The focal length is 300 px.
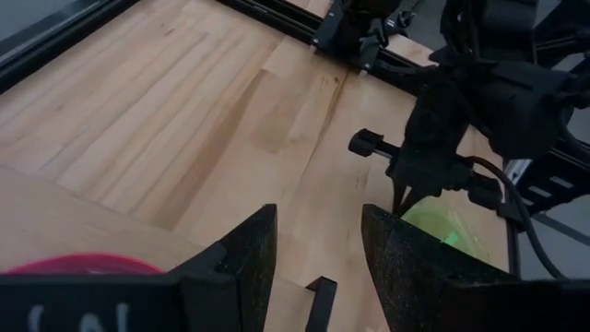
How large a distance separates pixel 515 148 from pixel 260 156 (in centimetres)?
29.5

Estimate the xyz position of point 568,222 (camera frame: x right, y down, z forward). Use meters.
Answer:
(1.664, 0.330, 1.813)

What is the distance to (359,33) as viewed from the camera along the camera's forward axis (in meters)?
0.543

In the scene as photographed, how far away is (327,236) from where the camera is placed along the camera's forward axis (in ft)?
1.285

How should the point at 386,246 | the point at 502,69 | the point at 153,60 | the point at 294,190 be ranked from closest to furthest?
1. the point at 386,246
2. the point at 502,69
3. the point at 294,190
4. the point at 153,60

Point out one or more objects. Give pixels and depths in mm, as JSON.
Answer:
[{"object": "pink translucent plate", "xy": [78, 266], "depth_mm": 166}]

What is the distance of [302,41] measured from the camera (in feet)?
1.914

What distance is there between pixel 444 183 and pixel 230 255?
0.319m

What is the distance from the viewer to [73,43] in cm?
43.5

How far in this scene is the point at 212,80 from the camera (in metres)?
0.471

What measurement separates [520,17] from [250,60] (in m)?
0.381

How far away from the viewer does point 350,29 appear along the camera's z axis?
0.541 m

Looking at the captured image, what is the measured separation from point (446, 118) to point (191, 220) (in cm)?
30.9

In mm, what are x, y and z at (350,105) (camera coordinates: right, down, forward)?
(95, -112, 529)

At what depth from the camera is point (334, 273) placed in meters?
0.369

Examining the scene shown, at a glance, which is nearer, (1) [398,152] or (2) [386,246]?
(2) [386,246]

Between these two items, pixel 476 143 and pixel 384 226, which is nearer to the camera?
pixel 384 226

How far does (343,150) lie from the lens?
0.471 meters
